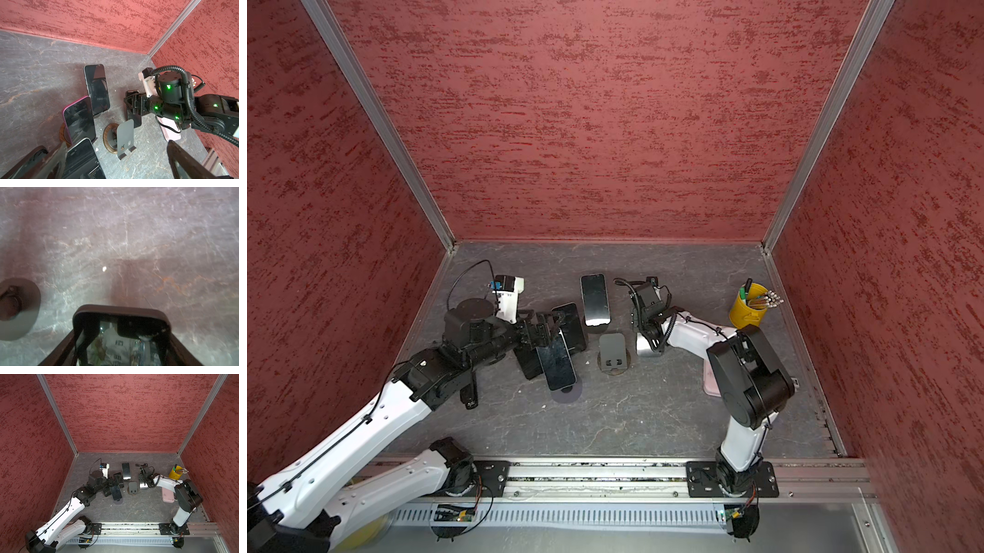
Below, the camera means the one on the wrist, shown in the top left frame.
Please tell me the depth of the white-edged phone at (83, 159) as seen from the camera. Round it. 18cm, roughly.
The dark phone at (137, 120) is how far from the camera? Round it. It's 41cm away.
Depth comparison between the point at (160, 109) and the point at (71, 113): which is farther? The point at (160, 109) is deeper.
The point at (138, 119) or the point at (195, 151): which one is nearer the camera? Should be the point at (138, 119).
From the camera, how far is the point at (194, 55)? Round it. Around 64cm.
